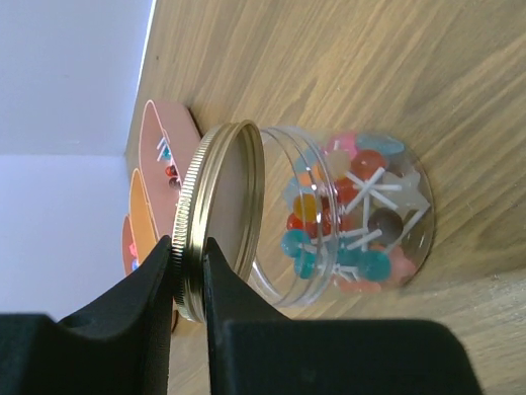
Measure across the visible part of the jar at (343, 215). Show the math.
Real size ~ 7.6 cm
Edges: (339, 289), (349, 131)
Apparent size = sqrt((349 - 339)**2 + (289 - 131)**2) = 158 px
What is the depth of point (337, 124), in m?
0.22
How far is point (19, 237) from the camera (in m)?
0.74
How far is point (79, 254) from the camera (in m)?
0.76
